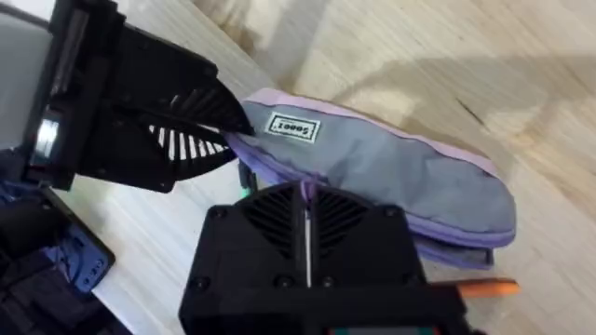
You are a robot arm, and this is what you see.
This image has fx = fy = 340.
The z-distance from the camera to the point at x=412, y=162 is 230 millimeters.
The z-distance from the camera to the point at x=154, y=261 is 392 millimeters.
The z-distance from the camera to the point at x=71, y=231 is 403 millimeters.
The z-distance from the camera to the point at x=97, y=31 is 161 millimeters.
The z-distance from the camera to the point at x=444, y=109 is 275 millimeters.
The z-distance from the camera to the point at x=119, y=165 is 192 millimeters.
